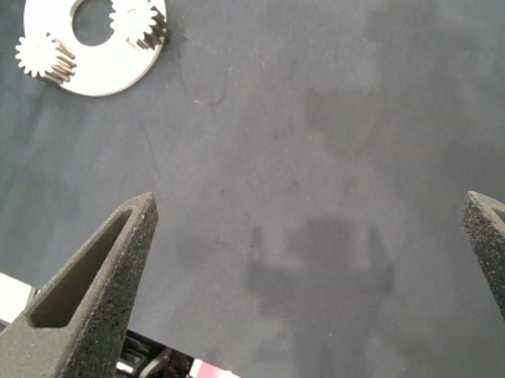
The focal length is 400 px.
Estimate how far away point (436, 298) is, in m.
0.360
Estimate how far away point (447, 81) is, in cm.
35.0
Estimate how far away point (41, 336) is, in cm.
7.6
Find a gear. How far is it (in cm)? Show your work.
Position in the image: (45, 56)
Edges: (18, 50), (76, 65)
Apparent size = √((76 − 18)² + (65 − 50)²) = 60 px
Actual size ≈ 5.3 cm
Depth = focal length × actual size / apparent size = 400 × 5.3 / 60 = 35.3 cm
